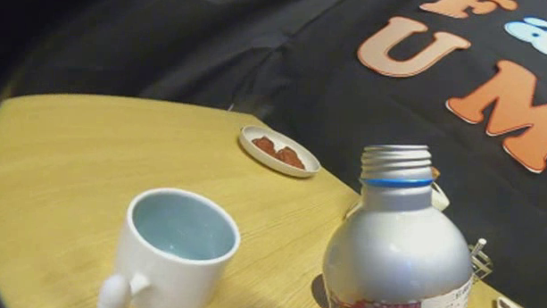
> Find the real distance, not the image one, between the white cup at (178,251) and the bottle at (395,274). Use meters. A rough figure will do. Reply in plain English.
About 0.20 m, straight-line.
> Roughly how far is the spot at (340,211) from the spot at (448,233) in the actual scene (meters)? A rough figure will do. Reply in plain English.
About 0.54 m, straight-line.
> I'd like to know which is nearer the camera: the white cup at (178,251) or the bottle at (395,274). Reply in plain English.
It looks like the bottle is nearer.
